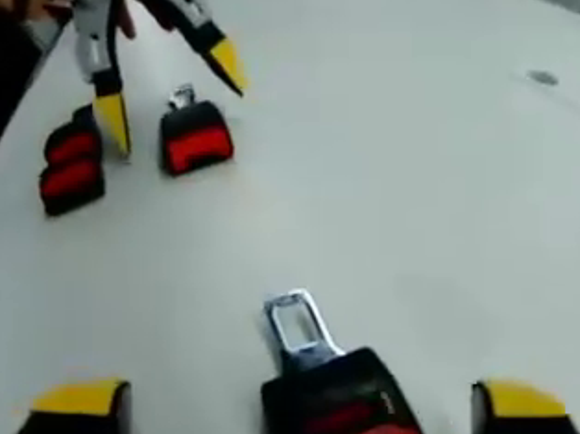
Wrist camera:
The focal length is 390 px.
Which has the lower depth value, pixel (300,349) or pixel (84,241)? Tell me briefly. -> Pixel (300,349).
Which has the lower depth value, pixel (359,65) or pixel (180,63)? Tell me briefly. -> Pixel (359,65).
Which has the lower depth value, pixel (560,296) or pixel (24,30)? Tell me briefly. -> Pixel (560,296).
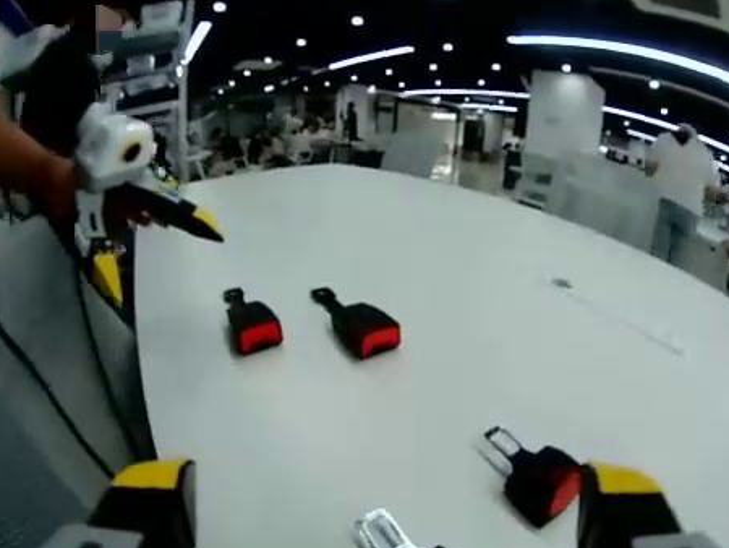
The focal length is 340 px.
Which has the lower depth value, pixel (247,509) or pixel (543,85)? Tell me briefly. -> Pixel (247,509).
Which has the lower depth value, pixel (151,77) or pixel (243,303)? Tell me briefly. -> Pixel (243,303).
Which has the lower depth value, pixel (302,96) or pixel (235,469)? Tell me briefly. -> Pixel (235,469).
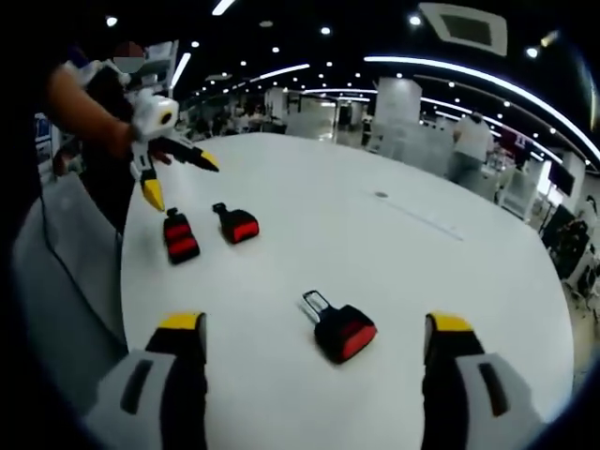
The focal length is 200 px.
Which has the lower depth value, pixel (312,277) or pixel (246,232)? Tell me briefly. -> Pixel (312,277).
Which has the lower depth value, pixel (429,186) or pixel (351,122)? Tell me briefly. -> Pixel (429,186).
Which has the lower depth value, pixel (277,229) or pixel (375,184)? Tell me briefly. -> Pixel (277,229).
